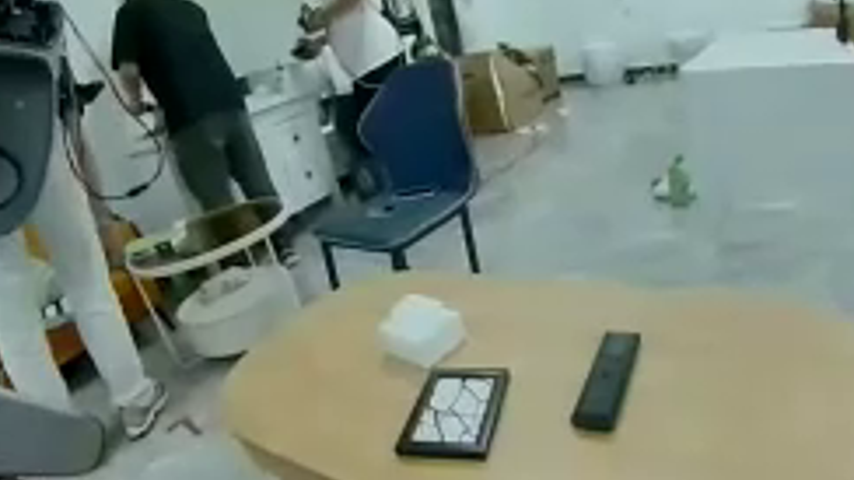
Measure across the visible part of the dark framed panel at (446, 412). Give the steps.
True size ≈ 11.3 cm
Edges: (409, 410), (497, 416)
Size in the image = √((497 - 409)² + (416 - 410)²) = 88 px
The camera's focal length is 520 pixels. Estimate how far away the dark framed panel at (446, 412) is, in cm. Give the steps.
Distance from the camera = focal length × true size / size in the image = 520 × 11.3 / 88 = 66.8 cm
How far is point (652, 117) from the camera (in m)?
3.761
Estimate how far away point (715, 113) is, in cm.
199.3
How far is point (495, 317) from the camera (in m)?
0.837
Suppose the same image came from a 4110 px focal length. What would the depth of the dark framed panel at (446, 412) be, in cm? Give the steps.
Distance from the camera = focal length × true size / size in the image = 4110 × 11.3 / 88 = 527.8 cm
